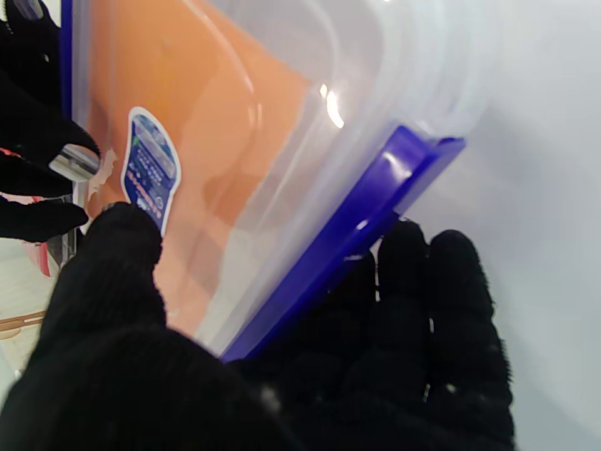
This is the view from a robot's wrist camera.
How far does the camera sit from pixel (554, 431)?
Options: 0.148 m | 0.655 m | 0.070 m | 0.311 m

0.148 m

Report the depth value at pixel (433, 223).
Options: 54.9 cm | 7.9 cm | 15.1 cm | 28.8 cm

15.1 cm

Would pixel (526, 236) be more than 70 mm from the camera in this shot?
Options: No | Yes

Yes

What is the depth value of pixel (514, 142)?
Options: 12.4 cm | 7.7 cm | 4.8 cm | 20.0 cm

12.4 cm

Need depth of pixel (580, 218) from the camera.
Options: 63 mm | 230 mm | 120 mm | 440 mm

120 mm

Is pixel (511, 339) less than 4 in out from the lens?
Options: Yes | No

No

